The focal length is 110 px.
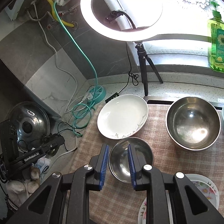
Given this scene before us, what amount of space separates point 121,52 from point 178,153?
17.24 inches

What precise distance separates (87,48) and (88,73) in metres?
0.184

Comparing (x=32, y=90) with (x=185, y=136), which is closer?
(x=185, y=136)

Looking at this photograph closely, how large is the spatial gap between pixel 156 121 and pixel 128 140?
0.119 m

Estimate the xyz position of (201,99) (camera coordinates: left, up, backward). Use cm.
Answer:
(-23.0, 3.8, -20.1)

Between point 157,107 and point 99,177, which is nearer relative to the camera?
point 99,177

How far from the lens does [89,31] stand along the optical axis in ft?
1.194

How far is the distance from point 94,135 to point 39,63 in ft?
1.467

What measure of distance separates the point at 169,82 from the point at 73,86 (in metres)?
0.517

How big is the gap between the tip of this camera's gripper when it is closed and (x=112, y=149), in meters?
0.140

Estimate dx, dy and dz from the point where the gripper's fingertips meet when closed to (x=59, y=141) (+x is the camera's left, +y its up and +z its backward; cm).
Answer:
(13.1, -2.2, -9.7)

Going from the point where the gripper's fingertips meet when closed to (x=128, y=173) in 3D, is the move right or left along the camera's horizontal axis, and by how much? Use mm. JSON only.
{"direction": "right", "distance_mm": 32}

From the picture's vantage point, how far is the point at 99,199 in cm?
23.7

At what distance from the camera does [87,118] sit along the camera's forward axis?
1.684 ft

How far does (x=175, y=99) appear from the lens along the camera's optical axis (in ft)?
1.163

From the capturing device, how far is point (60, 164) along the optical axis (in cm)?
42.0

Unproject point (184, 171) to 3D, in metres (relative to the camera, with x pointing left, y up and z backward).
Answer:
(-0.178, -0.144, -0.185)

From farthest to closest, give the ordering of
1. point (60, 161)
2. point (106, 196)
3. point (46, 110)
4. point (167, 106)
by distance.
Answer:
point (46, 110) > point (60, 161) > point (167, 106) > point (106, 196)

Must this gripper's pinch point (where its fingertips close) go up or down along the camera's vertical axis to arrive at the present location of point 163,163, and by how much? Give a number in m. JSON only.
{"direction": "down", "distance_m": 0.085}

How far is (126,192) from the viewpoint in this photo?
0.730 feet

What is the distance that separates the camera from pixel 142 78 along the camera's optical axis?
0.412m

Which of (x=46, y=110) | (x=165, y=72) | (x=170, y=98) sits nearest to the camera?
(x=170, y=98)

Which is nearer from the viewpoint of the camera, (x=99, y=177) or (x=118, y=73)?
(x=99, y=177)

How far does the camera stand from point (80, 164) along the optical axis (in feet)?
1.117

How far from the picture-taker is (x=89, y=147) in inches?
14.29

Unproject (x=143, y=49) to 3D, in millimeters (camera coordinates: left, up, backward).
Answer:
(-105, 217, -308)

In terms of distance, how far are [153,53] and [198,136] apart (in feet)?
1.438
